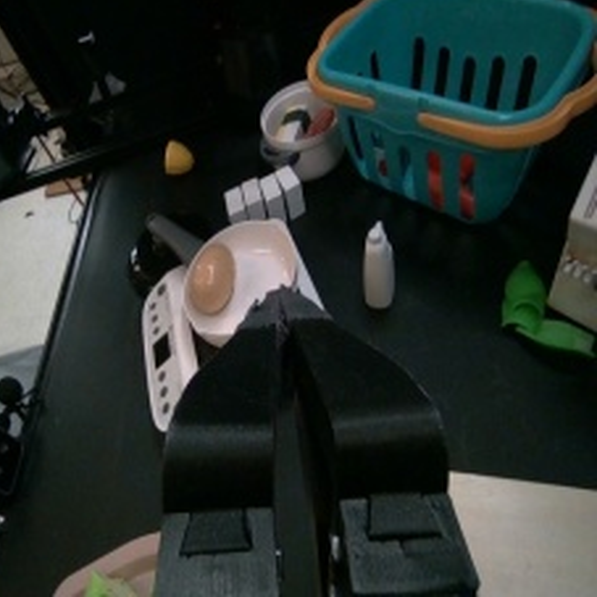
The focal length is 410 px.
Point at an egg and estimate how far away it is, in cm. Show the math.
Location: (214, 272)
Endpoints: (188, 278), (235, 278)
Size in pixels = 235 − 188 = 47 px
Real size ≈ 4.6 cm
Distance from the camera = focal length × real size / size in pixels = 410 × 4.6 / 47 = 40.1 cm
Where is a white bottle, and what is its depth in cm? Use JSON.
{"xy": [380, 266], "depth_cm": 37.9}
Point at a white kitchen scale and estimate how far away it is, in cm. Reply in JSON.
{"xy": [182, 356], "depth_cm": 38.9}
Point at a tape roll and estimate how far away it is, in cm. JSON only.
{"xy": [301, 117], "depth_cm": 53.9}
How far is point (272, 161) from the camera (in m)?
0.515
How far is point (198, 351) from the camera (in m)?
0.391
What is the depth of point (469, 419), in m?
0.326
